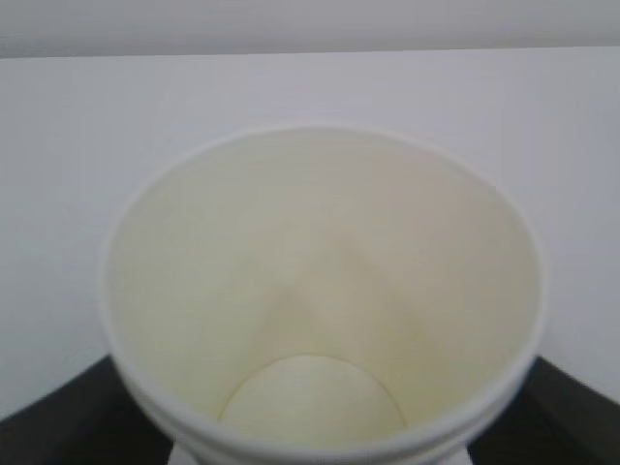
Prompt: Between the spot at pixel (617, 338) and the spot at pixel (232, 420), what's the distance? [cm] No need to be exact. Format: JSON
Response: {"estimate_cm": 13}

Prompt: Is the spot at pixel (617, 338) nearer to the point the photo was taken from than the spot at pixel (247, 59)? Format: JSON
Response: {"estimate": true}

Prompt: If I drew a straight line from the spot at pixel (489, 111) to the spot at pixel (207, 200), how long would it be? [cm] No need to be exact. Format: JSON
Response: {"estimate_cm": 24}

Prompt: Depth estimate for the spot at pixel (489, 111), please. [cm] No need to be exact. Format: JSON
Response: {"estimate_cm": 29}

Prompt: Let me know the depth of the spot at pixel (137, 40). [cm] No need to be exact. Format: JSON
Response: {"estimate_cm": 36}

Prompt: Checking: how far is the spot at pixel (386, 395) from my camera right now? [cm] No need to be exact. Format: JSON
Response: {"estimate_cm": 14}

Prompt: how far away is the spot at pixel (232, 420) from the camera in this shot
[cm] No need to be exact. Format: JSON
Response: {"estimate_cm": 13}

